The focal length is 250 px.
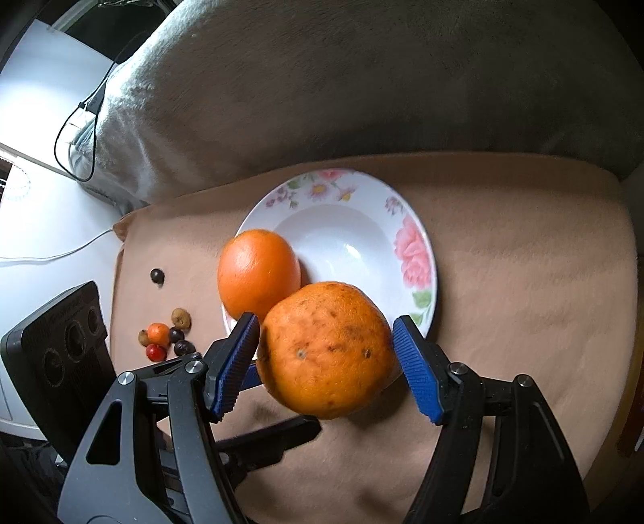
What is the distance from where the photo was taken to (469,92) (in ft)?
0.322

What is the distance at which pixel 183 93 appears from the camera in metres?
0.127

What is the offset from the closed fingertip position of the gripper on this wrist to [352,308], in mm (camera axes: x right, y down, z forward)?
(12, -13, -18)

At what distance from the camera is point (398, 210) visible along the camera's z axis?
158 mm

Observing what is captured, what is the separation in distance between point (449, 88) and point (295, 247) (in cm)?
17.2

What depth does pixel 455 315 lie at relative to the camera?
5.84 inches

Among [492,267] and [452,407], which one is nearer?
[452,407]

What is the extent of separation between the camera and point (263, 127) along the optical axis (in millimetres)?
170

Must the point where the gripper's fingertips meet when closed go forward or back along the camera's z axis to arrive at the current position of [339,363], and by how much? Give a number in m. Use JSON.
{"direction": "back", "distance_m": 0.034}

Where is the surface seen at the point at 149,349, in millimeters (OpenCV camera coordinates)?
(-262, 140, 287)

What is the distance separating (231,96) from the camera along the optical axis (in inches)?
5.35

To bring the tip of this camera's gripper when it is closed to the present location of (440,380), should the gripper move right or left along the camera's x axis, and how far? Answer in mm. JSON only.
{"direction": "right", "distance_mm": 37}

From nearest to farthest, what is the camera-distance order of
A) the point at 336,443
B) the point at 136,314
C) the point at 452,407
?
the point at 452,407 < the point at 336,443 < the point at 136,314

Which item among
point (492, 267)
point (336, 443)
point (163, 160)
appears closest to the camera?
point (492, 267)

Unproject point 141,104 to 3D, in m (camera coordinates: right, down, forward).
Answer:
(-0.143, -0.120, 0.128)

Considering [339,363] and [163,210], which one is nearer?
[339,363]

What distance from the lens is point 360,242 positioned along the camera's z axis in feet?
0.613

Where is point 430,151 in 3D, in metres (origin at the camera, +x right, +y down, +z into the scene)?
(0.084, -0.081, 0.167)

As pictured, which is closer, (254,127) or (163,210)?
(254,127)

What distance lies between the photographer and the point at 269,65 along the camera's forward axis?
0.363ft

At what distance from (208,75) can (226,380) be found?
0.169 m

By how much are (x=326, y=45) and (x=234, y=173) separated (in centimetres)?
17.5

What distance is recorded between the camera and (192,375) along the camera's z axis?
0.066m

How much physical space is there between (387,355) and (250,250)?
113 mm

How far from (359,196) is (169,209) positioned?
13.67 inches

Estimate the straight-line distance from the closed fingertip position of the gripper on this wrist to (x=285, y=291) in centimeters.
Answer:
5.2

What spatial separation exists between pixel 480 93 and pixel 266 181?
20.7 centimetres
